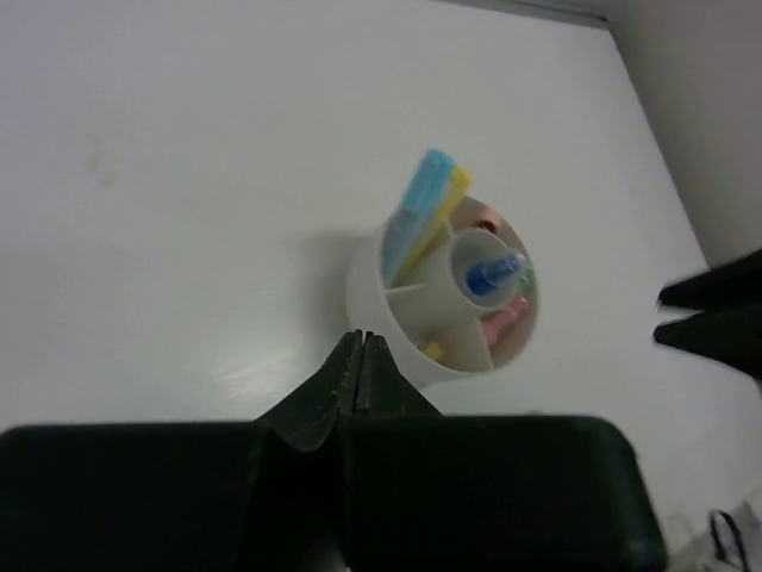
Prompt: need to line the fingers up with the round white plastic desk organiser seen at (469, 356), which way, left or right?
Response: right

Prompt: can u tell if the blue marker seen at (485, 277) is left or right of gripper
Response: right

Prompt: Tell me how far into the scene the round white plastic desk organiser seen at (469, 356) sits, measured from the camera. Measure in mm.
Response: 350 mm

